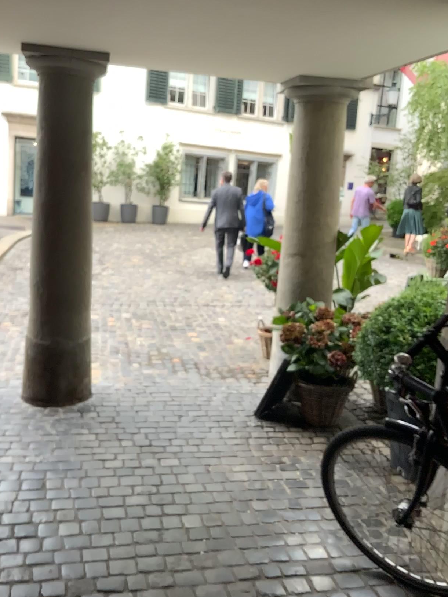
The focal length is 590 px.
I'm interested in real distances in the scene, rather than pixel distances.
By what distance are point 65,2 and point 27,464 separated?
7.08ft

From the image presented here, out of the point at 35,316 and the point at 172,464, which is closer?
the point at 172,464

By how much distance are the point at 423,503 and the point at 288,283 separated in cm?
208

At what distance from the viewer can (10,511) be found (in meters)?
2.50

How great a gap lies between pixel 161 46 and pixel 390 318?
1.92 metres

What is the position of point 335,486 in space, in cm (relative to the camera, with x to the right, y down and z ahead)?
(53, 89, 282)

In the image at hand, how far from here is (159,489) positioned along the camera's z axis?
109 inches

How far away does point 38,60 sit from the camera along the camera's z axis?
11.2 feet

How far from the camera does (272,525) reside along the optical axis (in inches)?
101

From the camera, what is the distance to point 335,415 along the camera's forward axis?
3779mm

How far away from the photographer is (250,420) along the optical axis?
3.71 m

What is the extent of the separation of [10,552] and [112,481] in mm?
655

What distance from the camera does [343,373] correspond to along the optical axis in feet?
11.8

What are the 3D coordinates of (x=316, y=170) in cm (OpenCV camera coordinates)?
(61, -85, 391)

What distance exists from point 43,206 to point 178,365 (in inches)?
68.1

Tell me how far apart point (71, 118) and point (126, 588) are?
8.61ft

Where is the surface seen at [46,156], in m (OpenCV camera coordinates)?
(-1.08, -0.87, 3.54)

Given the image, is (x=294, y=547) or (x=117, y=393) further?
(x=117, y=393)

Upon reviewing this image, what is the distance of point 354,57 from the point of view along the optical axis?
3.13m

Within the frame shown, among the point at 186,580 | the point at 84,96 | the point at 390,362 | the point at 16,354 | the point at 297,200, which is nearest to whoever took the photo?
the point at 186,580

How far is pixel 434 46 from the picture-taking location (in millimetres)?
2610

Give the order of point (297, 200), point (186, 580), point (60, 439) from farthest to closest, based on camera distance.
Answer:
point (297, 200) > point (60, 439) > point (186, 580)

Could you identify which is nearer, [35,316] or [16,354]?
[35,316]
